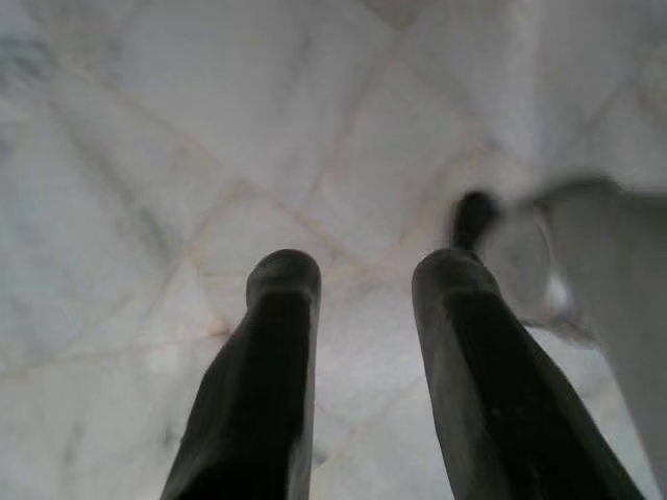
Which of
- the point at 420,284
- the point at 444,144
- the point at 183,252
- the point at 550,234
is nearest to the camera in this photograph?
the point at 420,284

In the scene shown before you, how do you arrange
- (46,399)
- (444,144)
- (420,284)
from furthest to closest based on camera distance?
(46,399)
(444,144)
(420,284)

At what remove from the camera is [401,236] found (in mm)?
575

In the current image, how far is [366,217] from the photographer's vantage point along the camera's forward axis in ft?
1.890

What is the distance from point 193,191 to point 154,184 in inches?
2.30

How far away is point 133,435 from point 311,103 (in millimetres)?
590

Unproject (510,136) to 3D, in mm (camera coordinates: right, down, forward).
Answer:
(224, -144, 546)

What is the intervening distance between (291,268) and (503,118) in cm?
53.5

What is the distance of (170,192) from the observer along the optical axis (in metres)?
0.604

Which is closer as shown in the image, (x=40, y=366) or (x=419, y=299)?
(x=419, y=299)

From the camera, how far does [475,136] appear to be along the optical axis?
1.800 ft

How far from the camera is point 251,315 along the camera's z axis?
0.072 metres

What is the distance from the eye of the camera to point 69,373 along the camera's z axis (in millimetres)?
674

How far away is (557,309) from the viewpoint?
0.223 meters

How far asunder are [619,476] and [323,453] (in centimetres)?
65.1

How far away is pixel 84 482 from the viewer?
71.0 centimetres

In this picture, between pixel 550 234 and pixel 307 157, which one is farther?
pixel 307 157

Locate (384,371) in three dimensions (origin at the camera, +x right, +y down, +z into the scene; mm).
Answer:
(68, 177, 606)

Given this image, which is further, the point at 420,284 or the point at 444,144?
the point at 444,144

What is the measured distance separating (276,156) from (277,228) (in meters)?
0.098

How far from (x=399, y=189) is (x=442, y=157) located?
0.068 metres

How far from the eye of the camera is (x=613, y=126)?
537 mm

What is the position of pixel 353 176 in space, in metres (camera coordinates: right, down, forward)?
(0.023, -0.096, 0.571)
